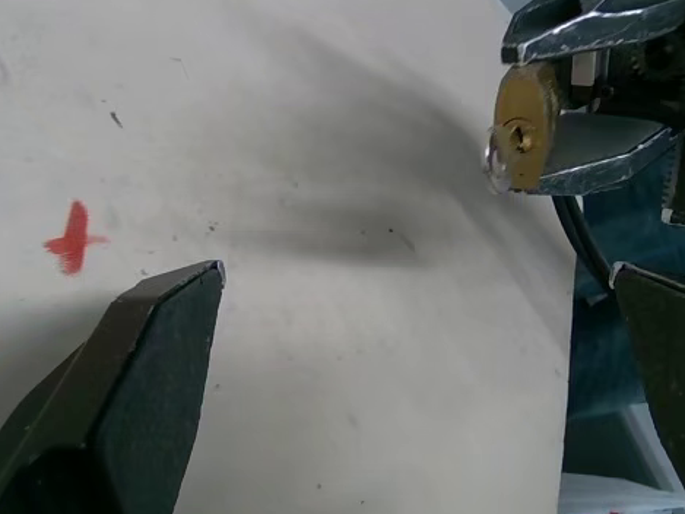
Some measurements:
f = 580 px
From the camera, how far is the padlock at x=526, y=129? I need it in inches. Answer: 4.5 in
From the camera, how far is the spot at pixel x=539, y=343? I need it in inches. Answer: 10.1 in
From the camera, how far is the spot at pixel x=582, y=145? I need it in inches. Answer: 5.2 in
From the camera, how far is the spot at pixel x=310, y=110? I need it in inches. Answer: 8.0 in
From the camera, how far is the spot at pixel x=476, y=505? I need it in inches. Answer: 6.6 in
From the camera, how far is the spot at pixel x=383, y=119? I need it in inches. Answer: 9.5 in
